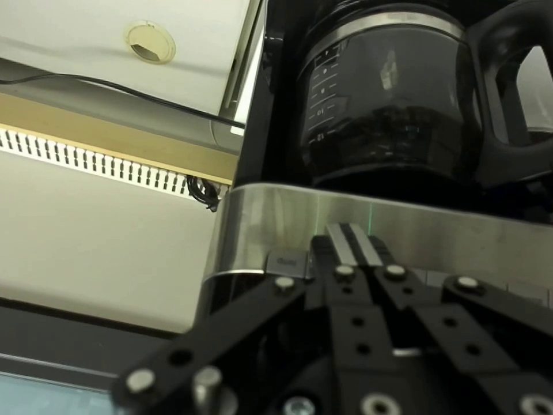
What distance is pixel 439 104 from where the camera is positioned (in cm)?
25.5

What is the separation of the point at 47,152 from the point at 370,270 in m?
0.568

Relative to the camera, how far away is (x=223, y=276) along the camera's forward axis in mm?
181

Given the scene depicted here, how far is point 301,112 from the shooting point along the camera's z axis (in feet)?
0.946

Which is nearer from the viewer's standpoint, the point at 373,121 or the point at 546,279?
the point at 546,279

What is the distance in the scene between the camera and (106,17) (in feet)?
1.857

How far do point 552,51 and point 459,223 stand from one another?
0.424 feet

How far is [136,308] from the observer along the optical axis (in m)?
0.515

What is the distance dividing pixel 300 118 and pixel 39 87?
54.3cm

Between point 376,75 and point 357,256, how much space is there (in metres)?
0.165

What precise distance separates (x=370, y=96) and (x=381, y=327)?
0.643ft

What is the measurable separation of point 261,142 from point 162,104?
437mm

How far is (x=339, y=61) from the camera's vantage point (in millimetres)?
287

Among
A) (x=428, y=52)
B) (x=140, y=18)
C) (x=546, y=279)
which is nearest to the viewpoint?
(x=546, y=279)

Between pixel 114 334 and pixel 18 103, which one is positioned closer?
pixel 114 334

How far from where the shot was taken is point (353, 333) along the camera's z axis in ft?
0.309

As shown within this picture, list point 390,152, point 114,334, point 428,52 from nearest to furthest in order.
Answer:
point 390,152 < point 428,52 < point 114,334

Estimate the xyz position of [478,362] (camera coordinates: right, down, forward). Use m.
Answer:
(0.040, 0.031, 0.085)

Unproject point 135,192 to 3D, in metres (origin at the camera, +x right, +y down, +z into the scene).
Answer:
(-0.204, -0.021, 0.605)

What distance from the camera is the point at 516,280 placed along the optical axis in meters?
0.175

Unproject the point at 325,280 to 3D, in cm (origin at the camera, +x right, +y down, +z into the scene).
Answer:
(1.5, 2.2, 12.7)

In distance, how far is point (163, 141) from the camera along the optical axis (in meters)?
0.605

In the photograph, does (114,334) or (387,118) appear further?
(114,334)
